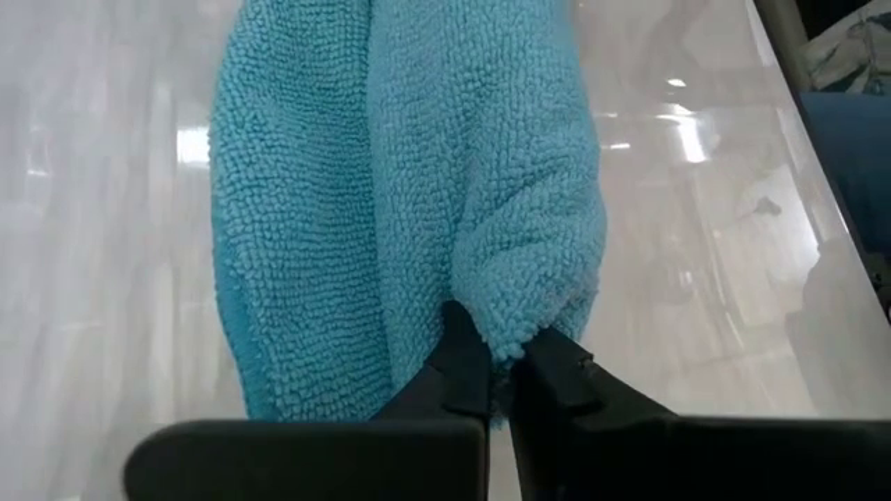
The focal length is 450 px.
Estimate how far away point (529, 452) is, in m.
0.076
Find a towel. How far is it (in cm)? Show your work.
Location: (407, 201)
Edges: (212, 210), (603, 210)
Span in the image = 603 - 212 = 391 px
Physical span ≈ 9.6 cm
Depth = focal length * physical span / span in the image = 450 * 9.6 / 391 = 11.0 cm
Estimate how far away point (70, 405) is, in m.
0.093
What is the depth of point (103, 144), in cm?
10.9
